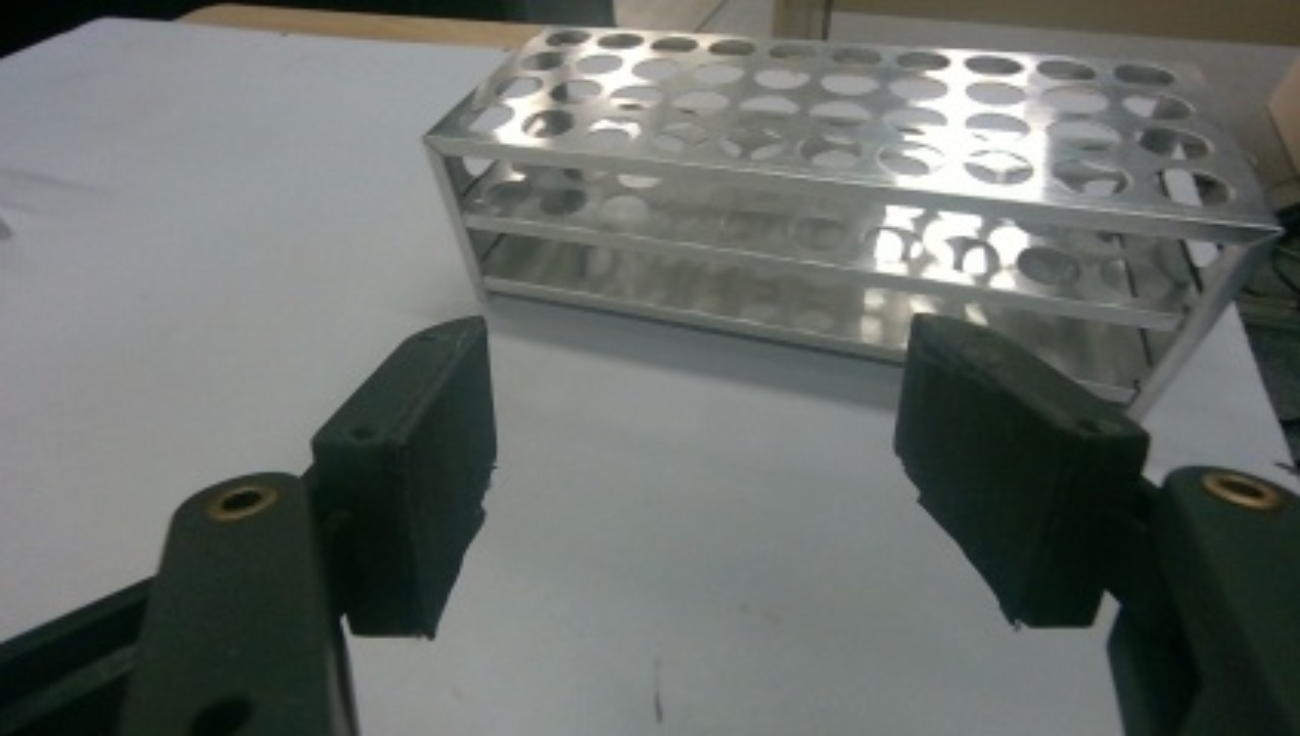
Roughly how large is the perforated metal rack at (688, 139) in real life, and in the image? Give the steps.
Actual size ~ 24.2 cm
Edge pixels: (450, 113), (1259, 255)
Size in pixels = sqrt((1259 - 450)**2 + (255 - 113)**2) = 821 px
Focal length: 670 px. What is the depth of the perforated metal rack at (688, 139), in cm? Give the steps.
Depth = focal length * actual size / size in pixels = 670 * 24.2 / 821 = 19.7 cm
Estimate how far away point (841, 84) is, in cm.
22.8
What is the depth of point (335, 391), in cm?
24.6
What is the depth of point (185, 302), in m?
0.290
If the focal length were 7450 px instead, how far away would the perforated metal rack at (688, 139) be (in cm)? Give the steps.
Depth = focal length * actual size / size in pixels = 7450 * 24.2 / 821 = 219.6 cm
